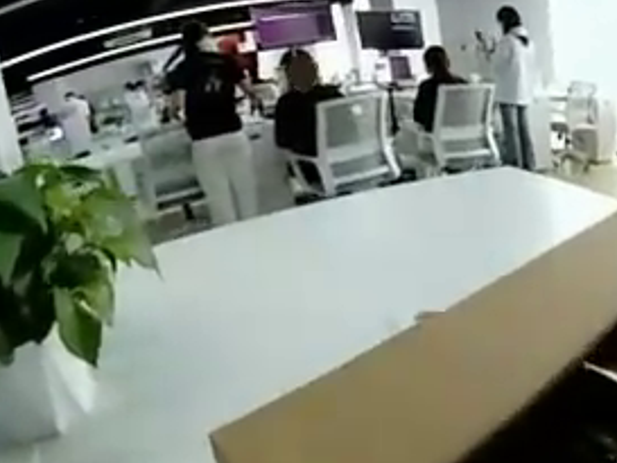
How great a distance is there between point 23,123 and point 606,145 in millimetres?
6923

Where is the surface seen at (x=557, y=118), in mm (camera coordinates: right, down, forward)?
(2603, -1330, 4527)

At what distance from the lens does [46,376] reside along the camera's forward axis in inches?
16.75

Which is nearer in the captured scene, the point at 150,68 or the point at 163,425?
the point at 163,425

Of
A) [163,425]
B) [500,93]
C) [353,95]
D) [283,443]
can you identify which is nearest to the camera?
[283,443]

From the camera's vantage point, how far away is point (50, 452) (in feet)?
1.399

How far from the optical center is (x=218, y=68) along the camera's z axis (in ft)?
8.858

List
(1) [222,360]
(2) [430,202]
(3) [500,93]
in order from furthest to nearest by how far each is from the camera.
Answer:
(3) [500,93]
(2) [430,202]
(1) [222,360]

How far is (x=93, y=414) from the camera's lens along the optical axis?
485 mm

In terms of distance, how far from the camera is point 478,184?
1.153 metres

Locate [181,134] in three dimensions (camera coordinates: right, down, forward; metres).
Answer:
(-0.799, -0.654, 3.000)

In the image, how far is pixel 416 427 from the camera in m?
0.105

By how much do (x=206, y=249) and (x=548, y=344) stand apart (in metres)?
0.860

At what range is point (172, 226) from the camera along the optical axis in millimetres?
3271

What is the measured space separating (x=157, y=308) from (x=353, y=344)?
0.341 metres

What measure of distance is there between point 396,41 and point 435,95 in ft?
3.358

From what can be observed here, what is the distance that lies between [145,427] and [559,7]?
6132 millimetres

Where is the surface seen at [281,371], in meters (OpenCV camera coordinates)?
(-0.030, 0.157, 0.521)

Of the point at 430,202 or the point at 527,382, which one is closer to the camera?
the point at 527,382

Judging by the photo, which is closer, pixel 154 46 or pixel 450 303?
pixel 450 303

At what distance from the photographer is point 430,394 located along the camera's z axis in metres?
0.116

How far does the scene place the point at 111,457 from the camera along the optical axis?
0.415m

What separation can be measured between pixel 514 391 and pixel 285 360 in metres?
0.449
